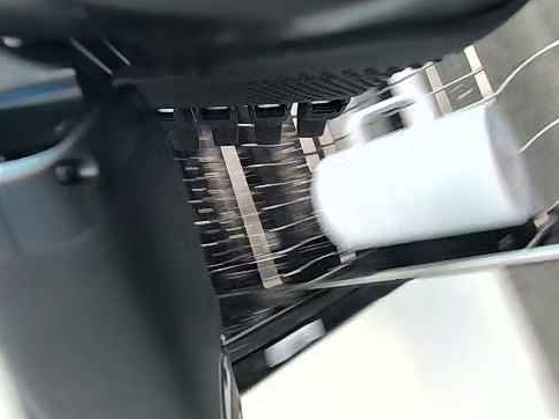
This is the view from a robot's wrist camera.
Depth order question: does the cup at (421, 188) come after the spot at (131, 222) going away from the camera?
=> yes
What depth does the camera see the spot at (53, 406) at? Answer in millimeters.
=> 55 mm
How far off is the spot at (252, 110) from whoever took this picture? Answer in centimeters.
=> 10.3 cm
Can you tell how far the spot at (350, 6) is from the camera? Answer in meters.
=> 0.046 m
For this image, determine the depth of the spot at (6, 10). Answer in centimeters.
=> 4.0 cm
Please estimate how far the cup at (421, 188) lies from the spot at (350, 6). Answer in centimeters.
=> 17.6 cm
